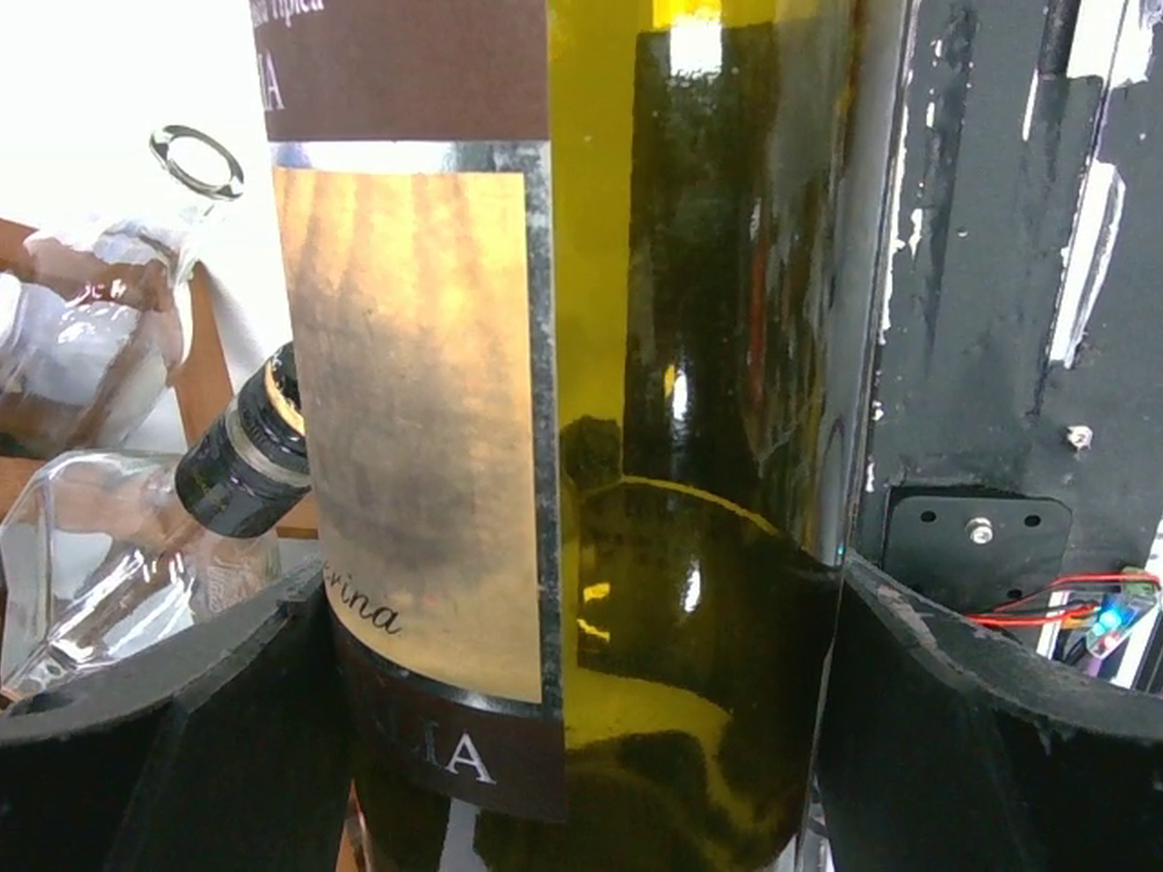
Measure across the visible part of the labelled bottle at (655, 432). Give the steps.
Actual size: about 6.0 cm
Opposite edges: (308, 438), (854, 430)
Apparent size = sqrt((854 - 308)^2 + (438 - 430)^2) = 546 px
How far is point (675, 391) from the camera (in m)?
0.073
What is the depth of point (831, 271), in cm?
7.7
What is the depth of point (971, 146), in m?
0.257
